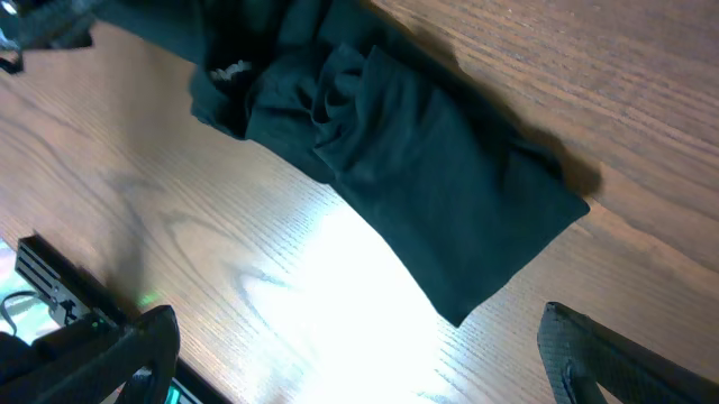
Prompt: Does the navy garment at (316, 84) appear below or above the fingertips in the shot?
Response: above

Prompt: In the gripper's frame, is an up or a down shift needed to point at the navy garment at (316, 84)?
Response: up

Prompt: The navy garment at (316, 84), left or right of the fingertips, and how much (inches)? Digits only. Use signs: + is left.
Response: 1.3

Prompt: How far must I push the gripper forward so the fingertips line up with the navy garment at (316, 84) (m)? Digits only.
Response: 0.229

